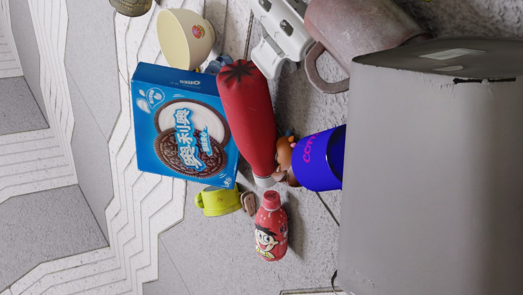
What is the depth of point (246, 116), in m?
0.746
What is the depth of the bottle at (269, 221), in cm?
88.0
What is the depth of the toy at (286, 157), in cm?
74.0
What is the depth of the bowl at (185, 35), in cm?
86.5
